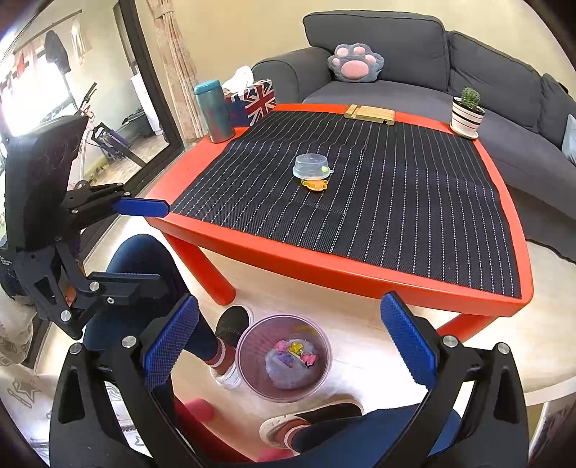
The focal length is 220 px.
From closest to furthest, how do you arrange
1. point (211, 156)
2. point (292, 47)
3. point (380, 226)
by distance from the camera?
point (380, 226) < point (211, 156) < point (292, 47)

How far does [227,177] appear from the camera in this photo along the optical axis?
1.283ft

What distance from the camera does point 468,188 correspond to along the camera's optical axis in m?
0.28

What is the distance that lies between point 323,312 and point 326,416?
335 millimetres

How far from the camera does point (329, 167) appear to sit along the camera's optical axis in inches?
14.16

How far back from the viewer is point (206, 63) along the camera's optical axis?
3.503 ft

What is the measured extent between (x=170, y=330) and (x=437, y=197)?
1.182ft

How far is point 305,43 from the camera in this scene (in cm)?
91.7

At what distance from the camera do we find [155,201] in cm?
18.6

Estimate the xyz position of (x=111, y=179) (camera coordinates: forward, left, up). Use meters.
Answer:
(1.638, 1.749, 0.539)

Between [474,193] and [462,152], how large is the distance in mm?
150

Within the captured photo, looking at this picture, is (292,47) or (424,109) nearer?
(424,109)

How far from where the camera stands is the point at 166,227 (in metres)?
0.36

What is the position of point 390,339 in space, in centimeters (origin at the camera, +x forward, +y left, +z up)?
(57.0, -31.5, -32.4)

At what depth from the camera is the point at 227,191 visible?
0.36 metres

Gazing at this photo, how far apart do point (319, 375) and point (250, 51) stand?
63.00 inches

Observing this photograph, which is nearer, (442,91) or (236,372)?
(236,372)

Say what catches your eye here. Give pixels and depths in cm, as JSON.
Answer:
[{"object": "tissue box", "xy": [255, 100], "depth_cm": 51.6}]
